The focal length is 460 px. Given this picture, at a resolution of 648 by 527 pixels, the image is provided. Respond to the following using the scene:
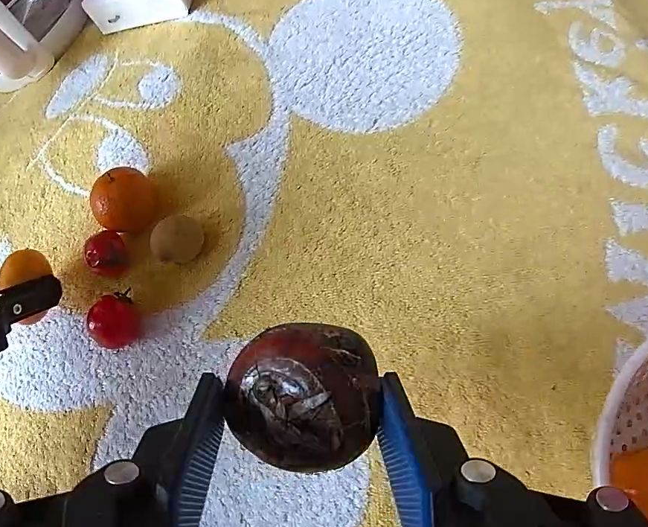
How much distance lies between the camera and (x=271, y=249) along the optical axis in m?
0.24

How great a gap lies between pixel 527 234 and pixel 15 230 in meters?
0.34

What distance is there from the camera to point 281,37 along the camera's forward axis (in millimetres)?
301

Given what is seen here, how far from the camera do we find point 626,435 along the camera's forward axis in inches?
6.88

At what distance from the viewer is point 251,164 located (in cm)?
26.7

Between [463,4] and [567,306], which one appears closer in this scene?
[567,306]

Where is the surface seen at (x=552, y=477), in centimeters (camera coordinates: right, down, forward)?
(10.9, 9.9, 17.8)

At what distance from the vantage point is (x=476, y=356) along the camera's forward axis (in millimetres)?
207

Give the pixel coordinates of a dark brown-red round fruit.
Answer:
(301, 403)

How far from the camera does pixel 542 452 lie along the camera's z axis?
0.603 feet

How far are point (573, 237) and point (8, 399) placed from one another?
1.166 feet

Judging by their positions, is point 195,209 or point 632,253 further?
point 195,209

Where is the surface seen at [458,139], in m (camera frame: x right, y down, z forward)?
(0.078, -0.071, 0.250)

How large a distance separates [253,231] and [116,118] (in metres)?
0.15

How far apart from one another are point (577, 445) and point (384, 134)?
198 mm

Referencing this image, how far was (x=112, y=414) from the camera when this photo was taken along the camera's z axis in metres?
0.23

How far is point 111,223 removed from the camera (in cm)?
24.7

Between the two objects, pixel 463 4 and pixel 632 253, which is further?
pixel 463 4
